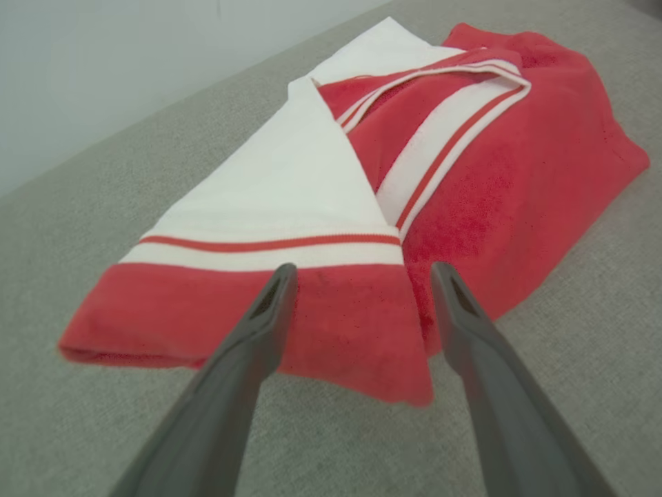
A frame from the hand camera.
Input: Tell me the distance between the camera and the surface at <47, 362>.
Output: ~185 millimetres
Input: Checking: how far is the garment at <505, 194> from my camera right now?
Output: ~139 millimetres
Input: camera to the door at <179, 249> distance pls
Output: not in frame
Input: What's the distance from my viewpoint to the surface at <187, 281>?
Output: ~115 millimetres
